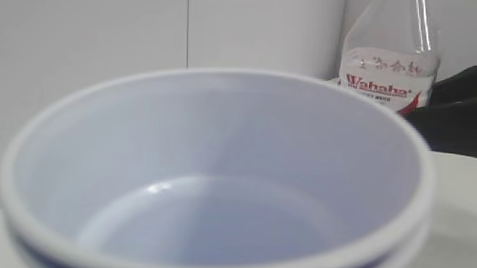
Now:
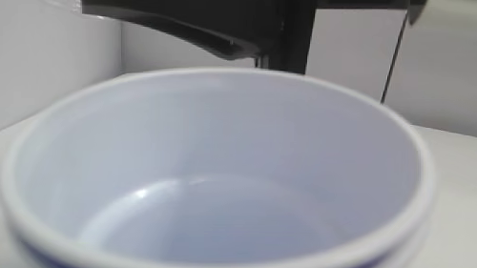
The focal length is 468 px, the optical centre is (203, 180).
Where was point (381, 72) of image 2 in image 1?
out of view
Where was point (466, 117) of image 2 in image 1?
out of view
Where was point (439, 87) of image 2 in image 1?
out of view
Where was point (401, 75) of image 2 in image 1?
out of view
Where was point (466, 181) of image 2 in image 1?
out of view
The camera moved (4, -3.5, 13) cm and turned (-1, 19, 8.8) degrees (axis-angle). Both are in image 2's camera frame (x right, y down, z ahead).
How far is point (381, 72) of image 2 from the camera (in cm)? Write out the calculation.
Match in image 1: out of view, so can't triangulate
Estimated depth ~ 59.8 cm
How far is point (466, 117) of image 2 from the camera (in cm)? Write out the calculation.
Match in image 1: out of view, so can't triangulate
Estimated depth ~ 58.8 cm
